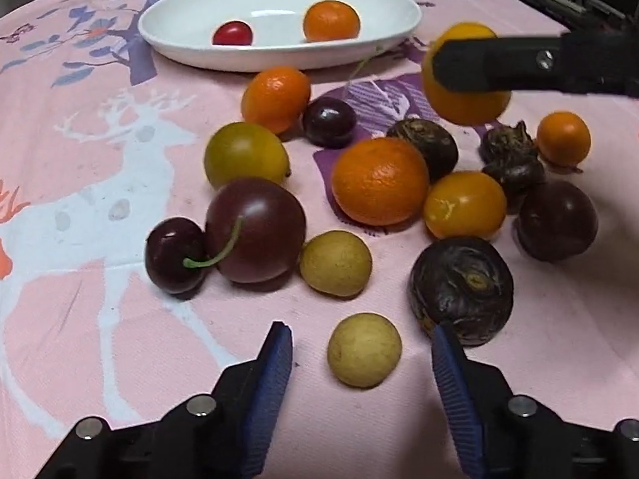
[request] I need the width of the small yellow-green round fruit at [364, 347]. Give it in mm.
[reply] 26 mm.
[request] Work out how far the dark fruit at [461, 281] is from the camera's viewpoint. Give it in mm.
[reply] 138 mm.
[request] In this image, is the orange at [381, 176] narrower than 20 mm? True or false?
[reply] False.
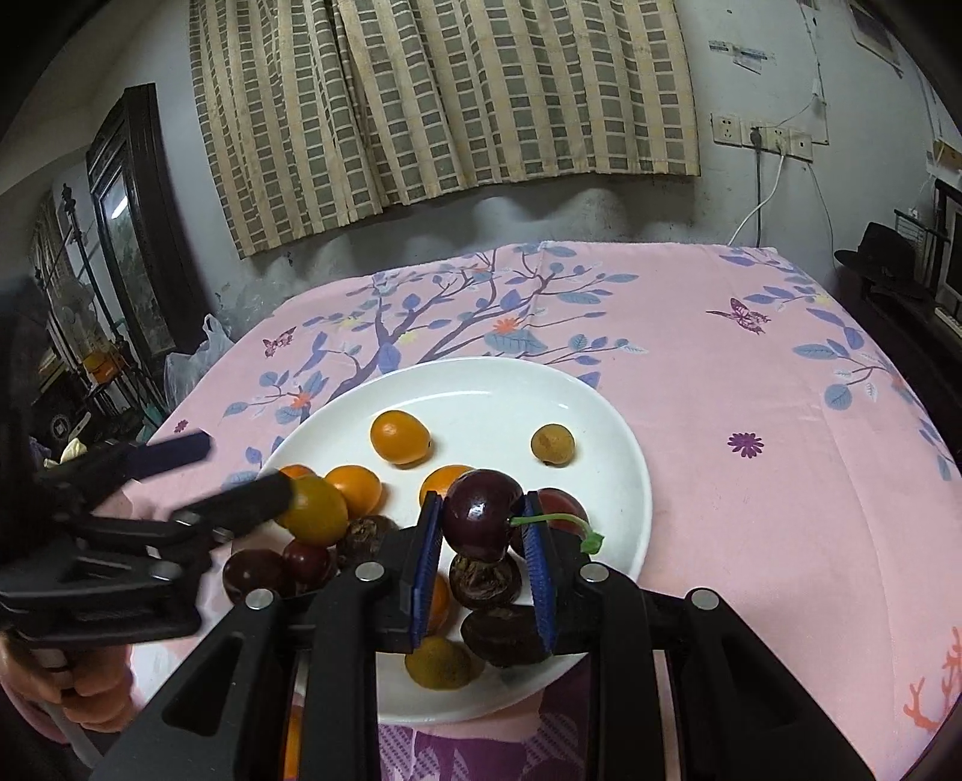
[request] I need the width of the dark cherry at [482, 500]. Give it in mm.
[reply] 21 mm.
[request] Work out how far the dark cherry at [482, 500] is from the camera's viewpoint. Give it in mm.
[reply] 108 mm.
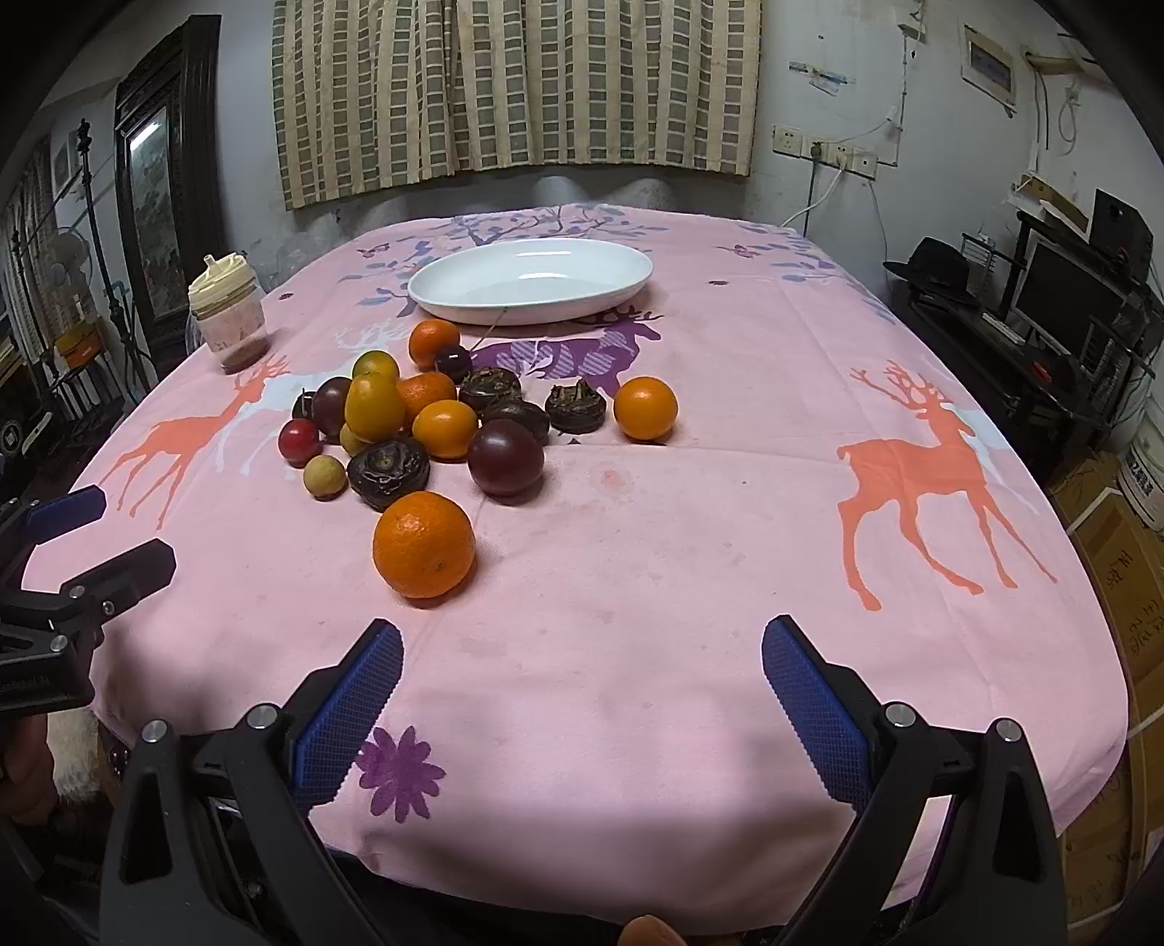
[request] Work out how far the dark cherry at [507, 458] is from the camera's viewpoint. Give it in mm.
[reply] 213 mm.
